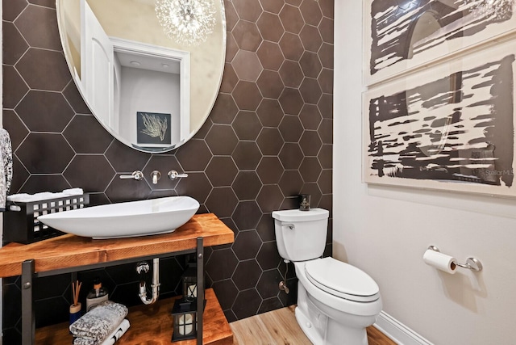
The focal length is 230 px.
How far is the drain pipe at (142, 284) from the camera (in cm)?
127.1
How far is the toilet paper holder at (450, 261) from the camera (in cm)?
116.6
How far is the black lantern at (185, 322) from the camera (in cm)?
119.9
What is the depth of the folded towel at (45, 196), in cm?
108.4
